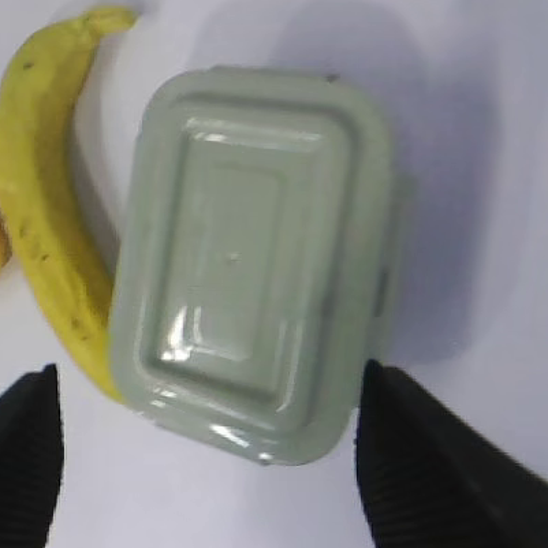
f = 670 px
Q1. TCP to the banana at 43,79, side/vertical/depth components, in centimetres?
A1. 7.3 cm to the left, 2.3 cm up, 23.0 cm forward

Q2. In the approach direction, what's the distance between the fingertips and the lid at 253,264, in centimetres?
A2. 12.2 cm

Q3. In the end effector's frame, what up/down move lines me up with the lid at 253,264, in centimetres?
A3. 2.5 cm down

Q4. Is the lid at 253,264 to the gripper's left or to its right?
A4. right

